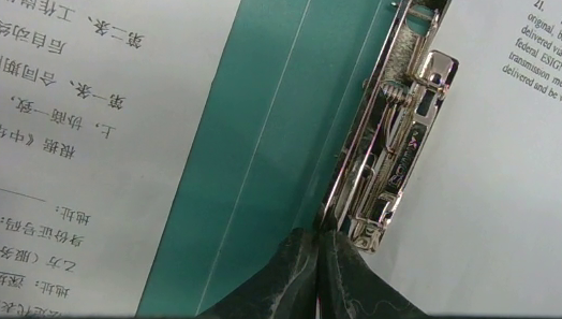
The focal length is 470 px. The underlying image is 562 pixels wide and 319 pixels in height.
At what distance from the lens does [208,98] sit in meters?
0.139

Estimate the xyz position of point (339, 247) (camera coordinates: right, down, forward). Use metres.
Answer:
(0.016, 0.023, 0.121)

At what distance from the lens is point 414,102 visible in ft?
0.471

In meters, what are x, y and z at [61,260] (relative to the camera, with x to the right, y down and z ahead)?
(-0.065, 0.030, 0.144)

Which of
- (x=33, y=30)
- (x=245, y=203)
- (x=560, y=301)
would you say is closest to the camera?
(x=33, y=30)

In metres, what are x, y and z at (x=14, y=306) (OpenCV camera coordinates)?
(-0.080, 0.044, 0.145)

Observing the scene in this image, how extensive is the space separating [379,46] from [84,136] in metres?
0.090

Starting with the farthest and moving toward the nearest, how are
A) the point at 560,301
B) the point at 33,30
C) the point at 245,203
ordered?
the point at 560,301, the point at 245,203, the point at 33,30

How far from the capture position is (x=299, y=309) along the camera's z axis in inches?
3.75

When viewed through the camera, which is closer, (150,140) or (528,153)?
(150,140)

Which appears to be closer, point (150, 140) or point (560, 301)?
point (150, 140)

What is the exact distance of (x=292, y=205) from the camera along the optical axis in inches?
5.94

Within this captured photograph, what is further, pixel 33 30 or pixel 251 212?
pixel 251 212

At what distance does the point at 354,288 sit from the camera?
9.1 centimetres

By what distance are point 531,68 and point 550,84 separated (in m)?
0.010

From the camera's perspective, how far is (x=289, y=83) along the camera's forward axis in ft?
0.463

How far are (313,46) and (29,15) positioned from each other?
0.075m

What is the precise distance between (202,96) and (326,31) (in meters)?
0.041

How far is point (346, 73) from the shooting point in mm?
143

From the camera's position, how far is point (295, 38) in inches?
5.44

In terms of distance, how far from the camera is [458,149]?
0.155 meters

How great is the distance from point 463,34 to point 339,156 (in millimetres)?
55
